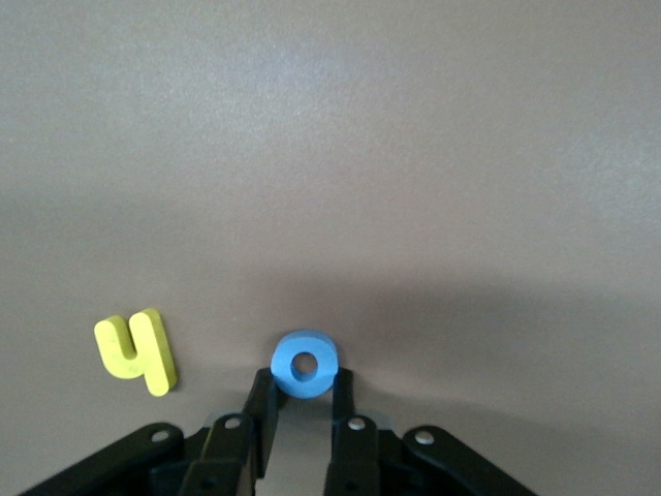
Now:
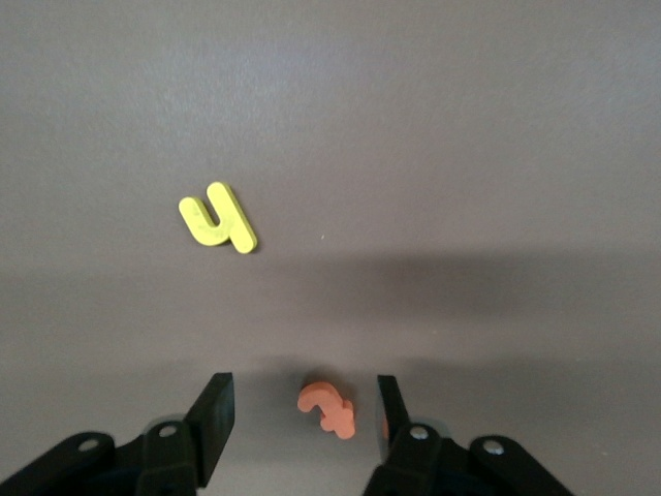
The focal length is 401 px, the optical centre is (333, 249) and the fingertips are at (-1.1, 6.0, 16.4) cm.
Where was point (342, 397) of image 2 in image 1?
out of view
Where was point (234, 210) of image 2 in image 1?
[156, 346]
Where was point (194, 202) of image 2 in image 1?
[113, 326]
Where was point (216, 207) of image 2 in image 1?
[135, 339]
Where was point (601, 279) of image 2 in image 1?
out of view
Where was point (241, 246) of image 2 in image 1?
[154, 388]
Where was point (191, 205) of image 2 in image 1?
[109, 329]
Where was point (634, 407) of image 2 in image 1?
out of view
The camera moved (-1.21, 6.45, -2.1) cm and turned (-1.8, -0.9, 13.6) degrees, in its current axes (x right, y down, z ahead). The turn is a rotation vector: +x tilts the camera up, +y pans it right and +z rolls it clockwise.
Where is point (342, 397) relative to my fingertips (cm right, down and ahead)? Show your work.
Same point in image 1: out of view, so can't triangulate
Estimated depth ~ 19.5 cm
Right of the camera = (x - centre x) * depth / focal length = (342 - 333) * 19.5 / 401 = 0.4 cm
Down from the camera = (y - centre y) * depth / focal length = (397 - 249) * 19.5 / 401 = 7.2 cm
From the fingertips = (right, down, depth) - fingertips = (0.4, 7.2, 19.5) - (-1.1, 6.0, 16.4) = (1.5, 1.2, 3.1) cm
Between the fingers? no
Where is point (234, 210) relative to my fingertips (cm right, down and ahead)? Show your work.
Same point in image 1: (156, 346)
Lens distortion: small
Corrected for the turn = (156, 346) rotated by (1.8, 0.9, -13.6) degrees = (191, 370)
Shift in y = 370 - 210 = 160 px
Pixels from centre = 370 - 249 = 121 px
Depth = (focal length * move down - pixels from centre * move ahead) / shift = (401 * 6.45 - 121 * (-2.1)) / 160 = (2586.45 - (-254.1)) / 160 = 2840.55 / 160 = 17.8 cm
Right of the camera = (x - centre x) * depth / focal length = (234 - 333) * 17.8 / 401 = -4.4 cm
Down from the camera = (y - centre y) * depth / focal length = (210 - 249) * 17.8 / 401 = -1.7 cm
From the fingertips = (right, down, depth) - fingertips = (-4.4, -1.7, 17.8) - (-1.1, 6.0, 16.4) = (-3.3, -7.7, 1.4) cm
Between the fingers? no
